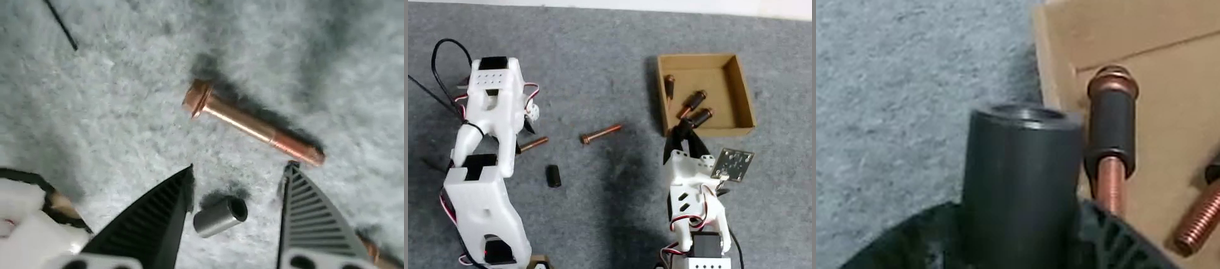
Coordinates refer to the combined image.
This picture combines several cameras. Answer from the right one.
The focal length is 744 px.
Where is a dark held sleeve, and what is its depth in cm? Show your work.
Position in the image: (1017, 218)
Opposite edges: (957, 216), (1074, 233)
Apparent size = √((1074 − 957)² + (233 − 216)²) = 118 px
True size ≈ 2.0 cm
Depth = focal length × true size ÷ apparent size = 744 × 2.0 ÷ 118 = 12.6 cm
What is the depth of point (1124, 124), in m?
0.28
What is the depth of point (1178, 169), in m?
0.27
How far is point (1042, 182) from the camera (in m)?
0.12
